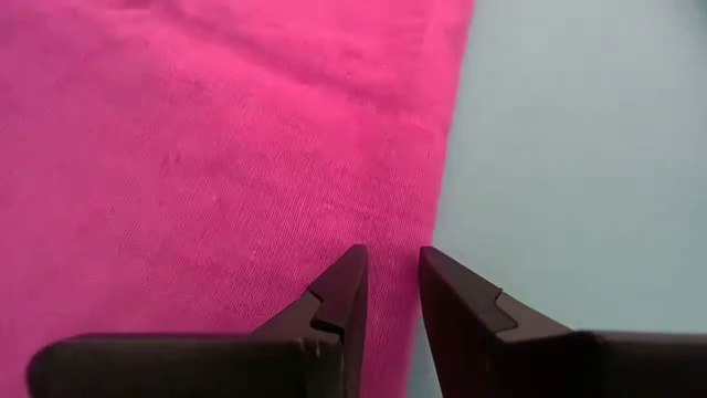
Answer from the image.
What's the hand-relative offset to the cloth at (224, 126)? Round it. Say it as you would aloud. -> left by six centimetres / up by four centimetres / forward by two centimetres
